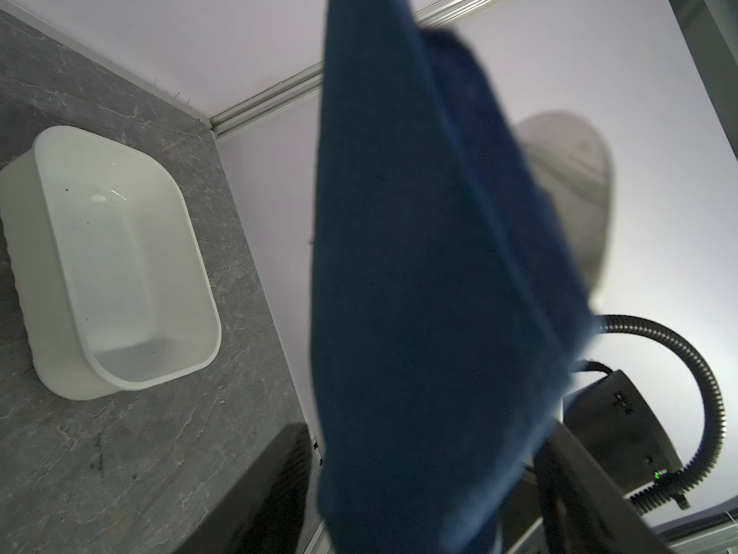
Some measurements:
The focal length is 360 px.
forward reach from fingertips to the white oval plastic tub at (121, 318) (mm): 255
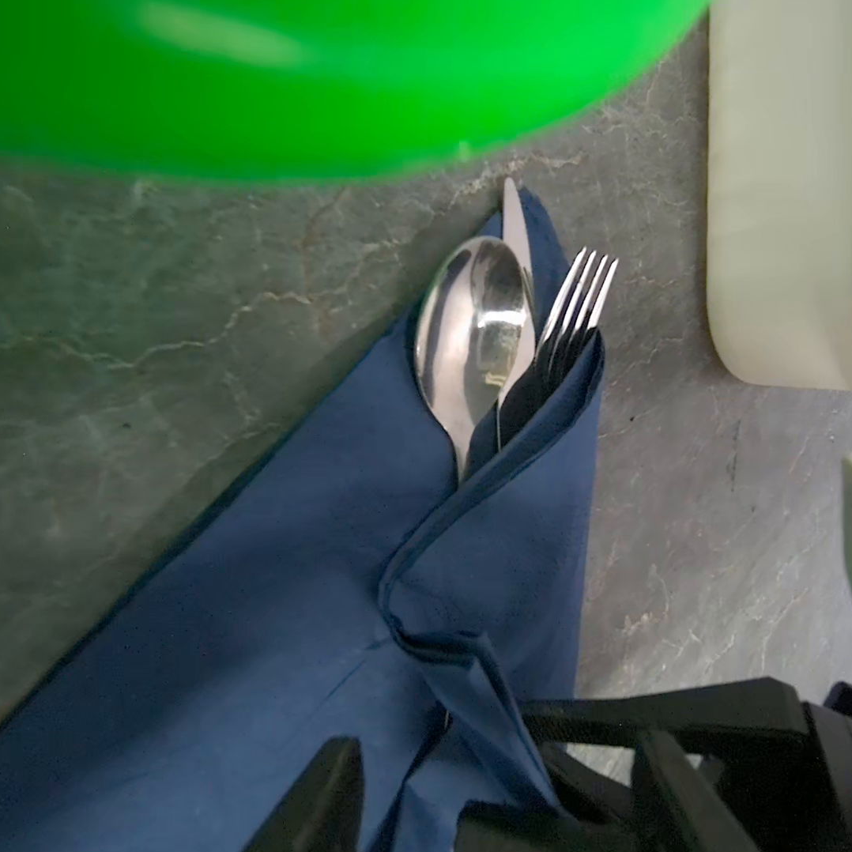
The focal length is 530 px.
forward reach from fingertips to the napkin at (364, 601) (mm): 44
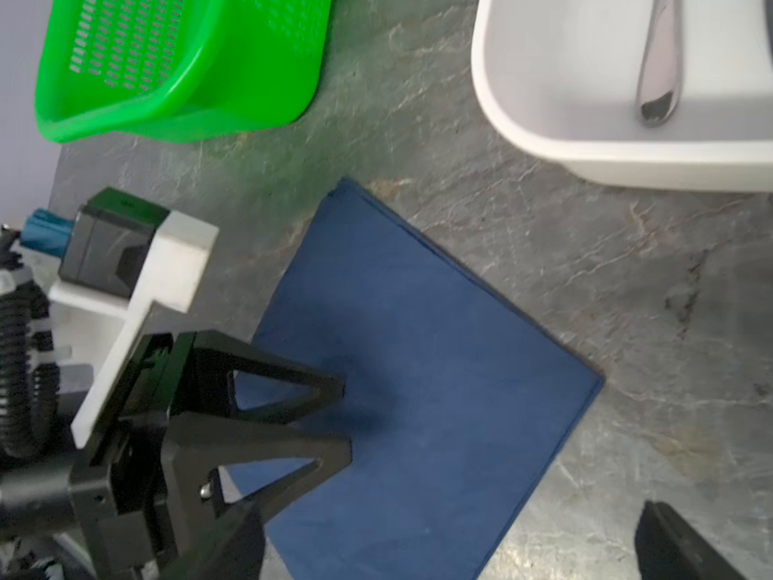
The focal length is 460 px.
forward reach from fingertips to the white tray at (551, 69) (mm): 177
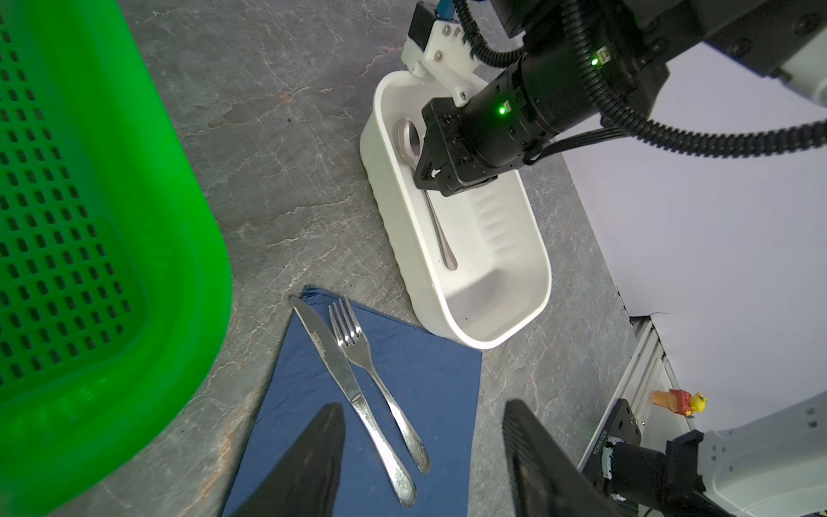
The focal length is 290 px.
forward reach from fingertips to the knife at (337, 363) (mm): 115
